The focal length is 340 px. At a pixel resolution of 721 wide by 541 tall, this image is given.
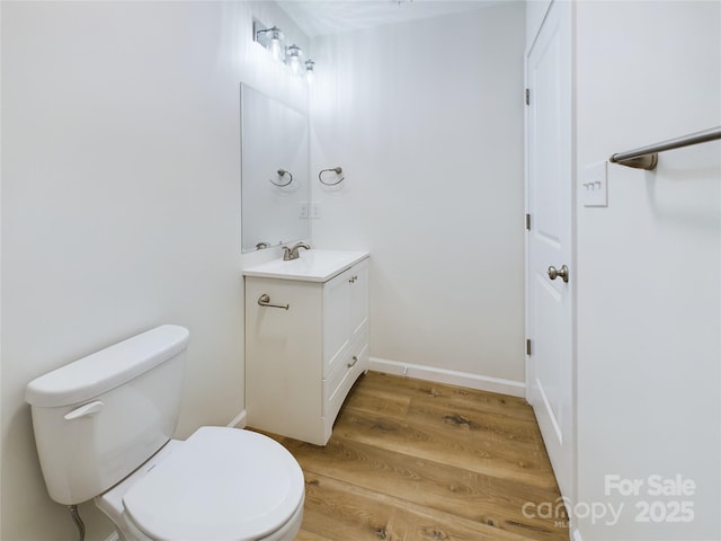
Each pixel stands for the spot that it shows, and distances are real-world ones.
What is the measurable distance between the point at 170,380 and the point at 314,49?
92.6 inches

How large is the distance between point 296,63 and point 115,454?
7.20 feet

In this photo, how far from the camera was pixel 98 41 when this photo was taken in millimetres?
1033

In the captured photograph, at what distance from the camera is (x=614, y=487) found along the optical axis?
2.92 feet

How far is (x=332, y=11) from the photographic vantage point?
6.89 ft

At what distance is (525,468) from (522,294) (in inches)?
38.3

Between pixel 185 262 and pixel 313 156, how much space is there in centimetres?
139

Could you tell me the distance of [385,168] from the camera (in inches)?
91.0

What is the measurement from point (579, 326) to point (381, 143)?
1.68 metres

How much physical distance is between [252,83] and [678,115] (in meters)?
1.81

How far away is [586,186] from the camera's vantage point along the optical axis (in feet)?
3.46

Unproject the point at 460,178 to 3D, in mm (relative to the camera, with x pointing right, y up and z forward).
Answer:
(641, 591, 2174)

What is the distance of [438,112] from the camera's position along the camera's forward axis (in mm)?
2178

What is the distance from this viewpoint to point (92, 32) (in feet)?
3.34

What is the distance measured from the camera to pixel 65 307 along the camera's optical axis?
98cm

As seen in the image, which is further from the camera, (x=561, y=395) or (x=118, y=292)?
(x=561, y=395)

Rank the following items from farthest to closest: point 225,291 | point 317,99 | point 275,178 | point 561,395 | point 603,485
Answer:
point 317,99
point 275,178
point 225,291
point 561,395
point 603,485

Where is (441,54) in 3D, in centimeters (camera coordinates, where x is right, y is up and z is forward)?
(51, 137, 215)

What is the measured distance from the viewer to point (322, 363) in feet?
5.48

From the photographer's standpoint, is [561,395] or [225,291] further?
[225,291]

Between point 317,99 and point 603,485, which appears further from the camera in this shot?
point 317,99

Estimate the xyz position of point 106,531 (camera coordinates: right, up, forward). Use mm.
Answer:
(-835, -858, 1111)

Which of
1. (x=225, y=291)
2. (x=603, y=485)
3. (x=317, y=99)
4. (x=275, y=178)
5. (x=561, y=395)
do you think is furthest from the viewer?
(x=317, y=99)
